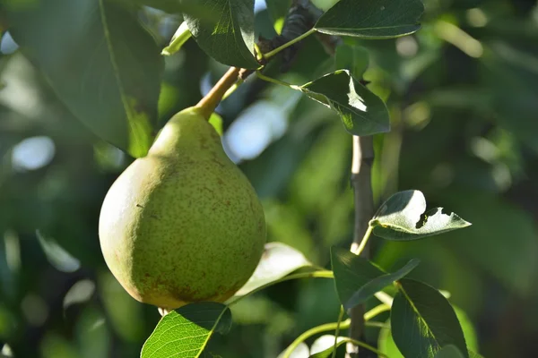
The spot at (177,208) is how far from the pear stem seen at (218,92) (centimeters)? Roughly is fine. Format: JSON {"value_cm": 9}
Estimate depth: the pear fruit seen at (183,219). Give it in centimeters. Roughly is fine. Format: JSON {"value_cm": 52}
If I'm looking through this camera, how far away is the pear stem seen at (218,92) (centimeters)? Roughly is fine. Format: JSON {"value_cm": 59}
how far is the pear fruit seen at (183,219) from the green leaf seen at (412,218) in real life
Give it in centimeters. Roughly is fine. Format: JSON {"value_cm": 10}
How far is the green leaf seen at (412,218) from me, looking through this camera (centimeters)? Roughly is fine. Format: JSON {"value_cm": 51}
What's the z-distance of the spot at (80,12) from the camera (centimeters)? Roughly is fine. Format: JSON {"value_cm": 47}
